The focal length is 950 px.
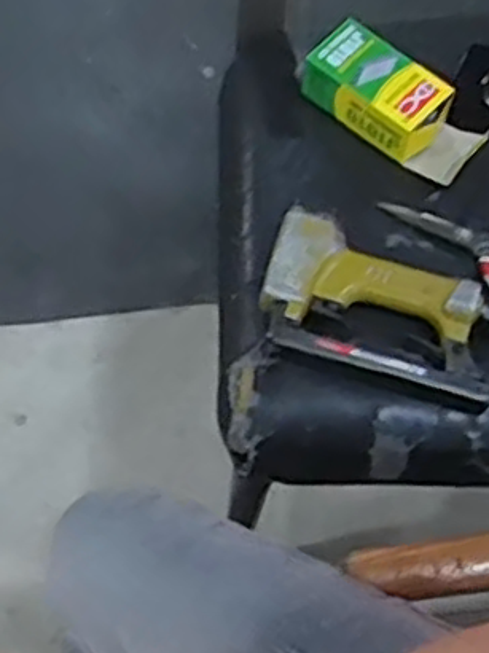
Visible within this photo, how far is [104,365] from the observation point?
1.211m

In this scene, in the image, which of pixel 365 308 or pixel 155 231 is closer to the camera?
pixel 365 308

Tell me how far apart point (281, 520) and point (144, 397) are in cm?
22.5

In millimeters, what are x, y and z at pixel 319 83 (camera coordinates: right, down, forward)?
(67, -218, 852)

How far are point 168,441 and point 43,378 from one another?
19.6 centimetres

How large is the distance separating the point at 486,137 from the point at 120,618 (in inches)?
19.98

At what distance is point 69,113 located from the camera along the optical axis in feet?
4.903

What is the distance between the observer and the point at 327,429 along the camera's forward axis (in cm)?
74.8

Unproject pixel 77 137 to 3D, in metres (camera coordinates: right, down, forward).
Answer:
(-0.266, -0.300, 1.494)

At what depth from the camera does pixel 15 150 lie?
1506 millimetres

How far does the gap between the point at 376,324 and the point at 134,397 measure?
502 mm

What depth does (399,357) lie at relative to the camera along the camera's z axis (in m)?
0.736

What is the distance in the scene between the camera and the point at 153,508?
2.086 ft

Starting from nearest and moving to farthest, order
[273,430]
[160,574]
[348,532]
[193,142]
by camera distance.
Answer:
[160,574] → [273,430] → [348,532] → [193,142]

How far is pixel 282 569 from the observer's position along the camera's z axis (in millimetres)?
597

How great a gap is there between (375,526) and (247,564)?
1.828 feet

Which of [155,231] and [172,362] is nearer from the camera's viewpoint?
[172,362]

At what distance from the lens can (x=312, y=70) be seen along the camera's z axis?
2.777ft

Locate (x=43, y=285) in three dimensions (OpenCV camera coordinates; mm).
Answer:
(-279, -56, 1309)

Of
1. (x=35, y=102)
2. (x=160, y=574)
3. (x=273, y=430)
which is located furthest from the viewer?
(x=35, y=102)

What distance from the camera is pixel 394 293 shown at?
756 mm

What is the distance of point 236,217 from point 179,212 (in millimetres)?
477

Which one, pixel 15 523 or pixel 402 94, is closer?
pixel 402 94
